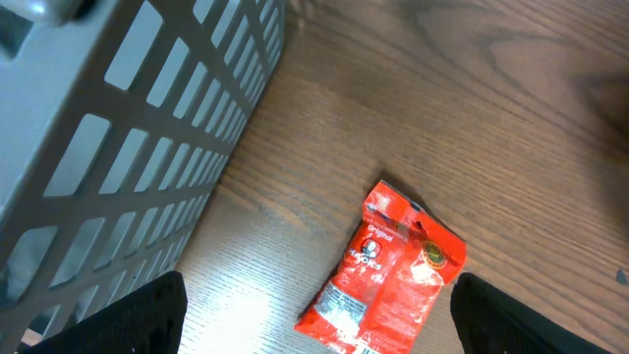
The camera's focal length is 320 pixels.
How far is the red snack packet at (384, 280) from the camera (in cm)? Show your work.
Actual size ≈ 9.2 cm
Opposite edges: (343, 257), (431, 307)
Apparent size = sqrt((431 - 343)^2 + (307 - 257)^2) = 101 px
Depth = focal length * actual size / apparent size = 320 * 9.2 / 101 = 29.1 cm
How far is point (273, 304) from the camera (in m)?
0.32
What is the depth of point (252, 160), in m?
0.33
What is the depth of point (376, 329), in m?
0.29
